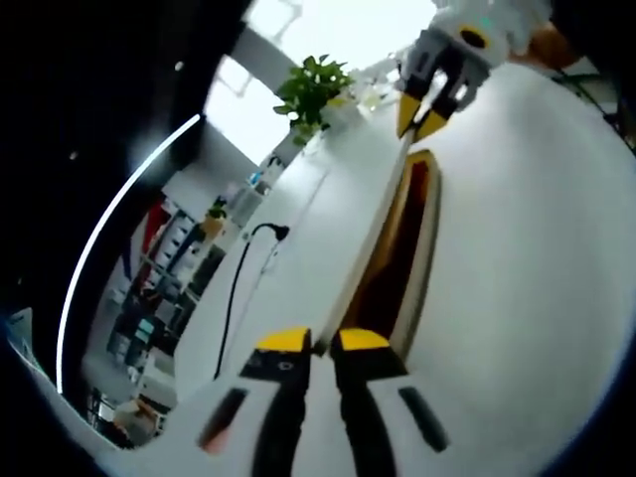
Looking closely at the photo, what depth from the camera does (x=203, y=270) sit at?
298.8 centimetres

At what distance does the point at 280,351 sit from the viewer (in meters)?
0.078

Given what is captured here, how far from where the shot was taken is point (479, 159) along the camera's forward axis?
168 mm

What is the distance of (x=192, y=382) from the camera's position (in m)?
0.321

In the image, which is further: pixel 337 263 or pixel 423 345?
pixel 337 263

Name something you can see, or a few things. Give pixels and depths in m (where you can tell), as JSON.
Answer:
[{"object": "white desk", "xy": [526, 258]}, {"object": "cutlery case", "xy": [415, 247], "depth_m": 0.160}, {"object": "case lid", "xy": [378, 236]}]

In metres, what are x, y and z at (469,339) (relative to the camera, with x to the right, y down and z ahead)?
(0.088, 0.063, 0.092)

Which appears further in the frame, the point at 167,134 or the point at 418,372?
the point at 167,134

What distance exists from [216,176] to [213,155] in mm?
586

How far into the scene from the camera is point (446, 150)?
0.220m

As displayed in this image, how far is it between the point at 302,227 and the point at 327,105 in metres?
0.605

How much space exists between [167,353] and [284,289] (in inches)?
151.53

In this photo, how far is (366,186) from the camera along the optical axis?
317 millimetres

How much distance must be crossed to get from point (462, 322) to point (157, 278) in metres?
4.791

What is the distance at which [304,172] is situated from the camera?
0.733 metres

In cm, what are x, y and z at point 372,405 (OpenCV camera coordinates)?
(1.4, 4.9, 4.4)

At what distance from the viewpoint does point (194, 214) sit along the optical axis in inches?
160.81

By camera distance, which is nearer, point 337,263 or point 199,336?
point 337,263
